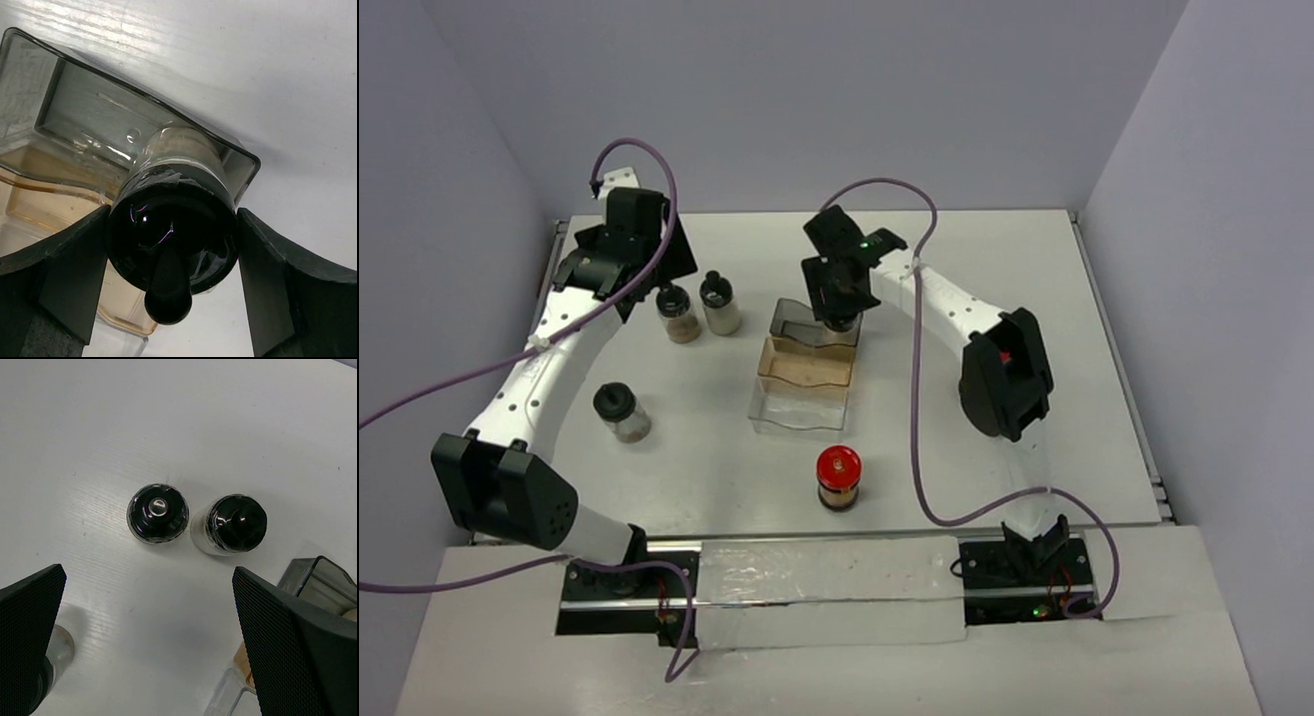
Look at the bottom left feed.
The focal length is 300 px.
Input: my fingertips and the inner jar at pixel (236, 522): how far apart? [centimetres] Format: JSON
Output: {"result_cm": 14}
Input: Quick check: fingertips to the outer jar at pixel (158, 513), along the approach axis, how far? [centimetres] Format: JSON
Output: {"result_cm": 10}
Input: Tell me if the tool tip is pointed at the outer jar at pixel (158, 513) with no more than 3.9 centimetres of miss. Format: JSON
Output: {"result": false}
